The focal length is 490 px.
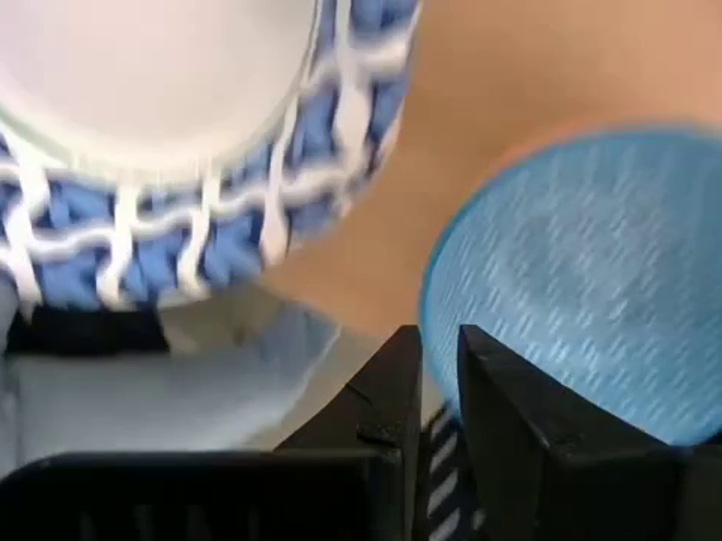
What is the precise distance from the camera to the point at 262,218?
0.454 ft

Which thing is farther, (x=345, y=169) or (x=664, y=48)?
(x=664, y=48)

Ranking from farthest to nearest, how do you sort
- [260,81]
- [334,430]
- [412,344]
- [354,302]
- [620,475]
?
[354,302], [260,81], [412,344], [334,430], [620,475]

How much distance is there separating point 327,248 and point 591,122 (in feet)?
0.383

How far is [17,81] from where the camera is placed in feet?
0.542

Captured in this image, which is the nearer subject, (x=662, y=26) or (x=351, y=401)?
(x=351, y=401)

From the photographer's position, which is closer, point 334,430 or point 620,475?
point 620,475

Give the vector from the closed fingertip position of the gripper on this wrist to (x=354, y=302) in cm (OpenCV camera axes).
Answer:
(-2.3, -0.3, 11.7)

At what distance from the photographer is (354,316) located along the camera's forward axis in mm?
228

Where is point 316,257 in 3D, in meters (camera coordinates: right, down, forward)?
(-0.019, -0.006, 0.218)

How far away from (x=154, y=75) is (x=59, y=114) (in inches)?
1.43

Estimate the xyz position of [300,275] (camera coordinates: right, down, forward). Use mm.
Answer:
(-27, 2, 223)

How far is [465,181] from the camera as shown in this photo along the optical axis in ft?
0.627

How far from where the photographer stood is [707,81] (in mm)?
159

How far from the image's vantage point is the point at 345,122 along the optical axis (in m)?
0.121

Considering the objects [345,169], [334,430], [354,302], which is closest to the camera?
[334,430]

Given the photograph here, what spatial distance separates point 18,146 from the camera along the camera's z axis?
16.9 centimetres

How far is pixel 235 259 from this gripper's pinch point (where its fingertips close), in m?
0.069

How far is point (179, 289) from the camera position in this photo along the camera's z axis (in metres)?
0.149

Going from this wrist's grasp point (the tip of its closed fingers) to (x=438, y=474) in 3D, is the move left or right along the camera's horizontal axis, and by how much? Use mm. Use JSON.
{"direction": "right", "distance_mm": 50}

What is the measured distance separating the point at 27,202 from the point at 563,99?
183 mm

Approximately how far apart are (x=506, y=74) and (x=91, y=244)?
149 millimetres

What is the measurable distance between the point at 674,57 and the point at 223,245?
16.2 cm

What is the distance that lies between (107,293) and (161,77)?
70mm

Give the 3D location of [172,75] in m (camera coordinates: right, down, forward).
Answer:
(-0.059, -0.061, 0.159)

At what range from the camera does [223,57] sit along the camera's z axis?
0.153 metres

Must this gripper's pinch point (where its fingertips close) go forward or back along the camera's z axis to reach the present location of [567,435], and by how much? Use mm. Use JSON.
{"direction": "back", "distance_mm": 49}
